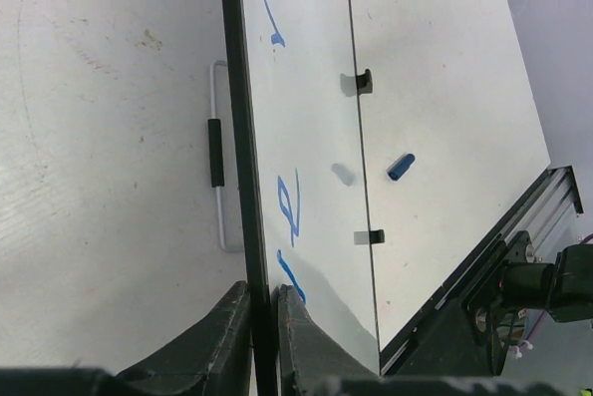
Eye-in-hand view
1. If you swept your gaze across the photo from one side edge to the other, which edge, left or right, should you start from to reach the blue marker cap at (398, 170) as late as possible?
Left
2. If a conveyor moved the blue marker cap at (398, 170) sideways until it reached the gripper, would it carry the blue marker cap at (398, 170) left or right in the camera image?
Left
